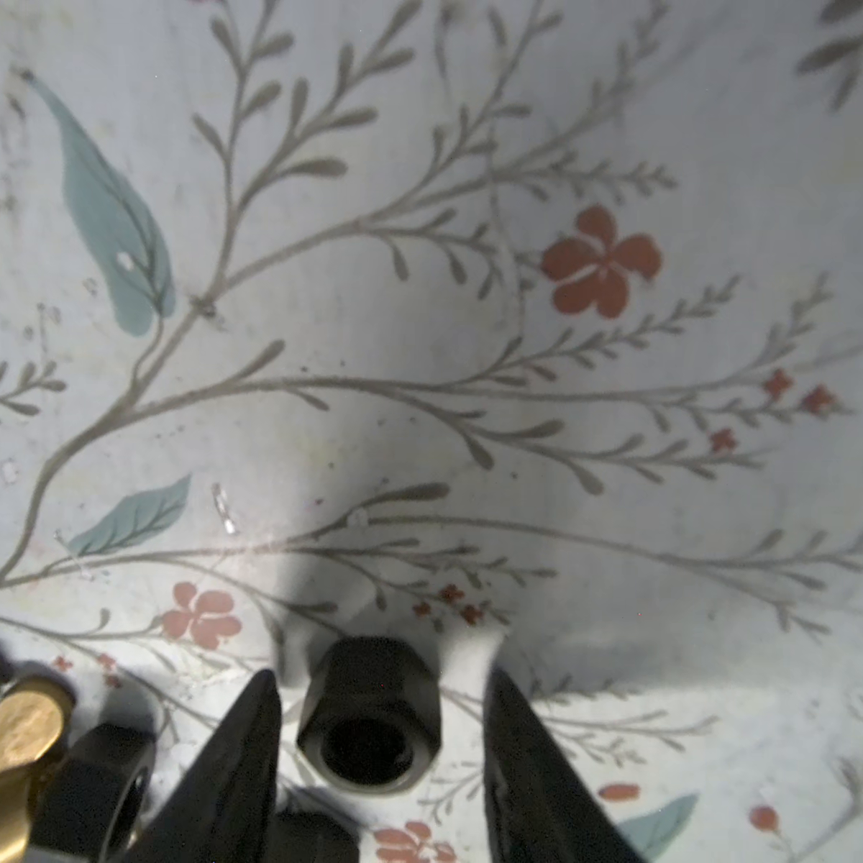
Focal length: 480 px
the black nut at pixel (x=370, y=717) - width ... 0.9 inches
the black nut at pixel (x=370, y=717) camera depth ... 3.2 inches
